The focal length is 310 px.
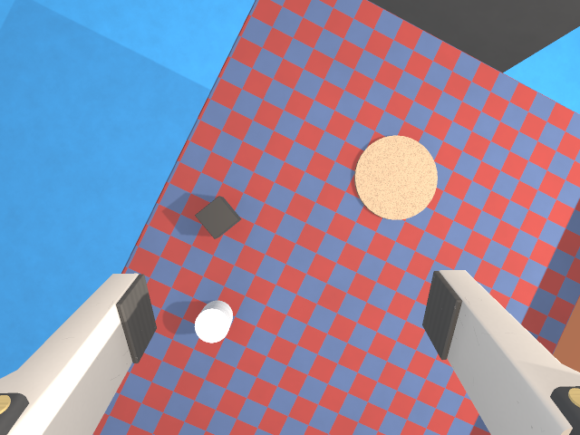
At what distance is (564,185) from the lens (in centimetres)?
37.6

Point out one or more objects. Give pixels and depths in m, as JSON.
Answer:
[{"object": "cylinder", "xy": [214, 322], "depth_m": 0.322}, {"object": "cube", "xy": [217, 217], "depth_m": 0.320}, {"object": "coaster", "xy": [395, 178], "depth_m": 0.359}]

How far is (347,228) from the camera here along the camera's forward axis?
36.1 centimetres

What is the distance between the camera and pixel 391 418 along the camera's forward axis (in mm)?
366

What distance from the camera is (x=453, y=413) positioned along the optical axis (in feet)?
1.217

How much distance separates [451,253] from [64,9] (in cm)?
128.4

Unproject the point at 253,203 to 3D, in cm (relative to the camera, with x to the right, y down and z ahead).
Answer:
(-4.2, -1.6, 35.4)

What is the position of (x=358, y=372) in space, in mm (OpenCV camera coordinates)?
(80, 181, 363)

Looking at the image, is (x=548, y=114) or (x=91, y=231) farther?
(x=91, y=231)

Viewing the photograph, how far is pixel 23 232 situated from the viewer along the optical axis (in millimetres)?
971

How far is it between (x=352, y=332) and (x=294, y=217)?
15.0cm

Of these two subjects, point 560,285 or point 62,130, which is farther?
point 62,130

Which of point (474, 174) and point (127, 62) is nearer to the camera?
point (474, 174)

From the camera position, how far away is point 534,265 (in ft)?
1.231

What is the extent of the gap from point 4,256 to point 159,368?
968 mm

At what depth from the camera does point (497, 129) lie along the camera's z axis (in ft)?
1.215

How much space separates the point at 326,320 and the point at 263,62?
0.305m

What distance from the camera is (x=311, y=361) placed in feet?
1.180
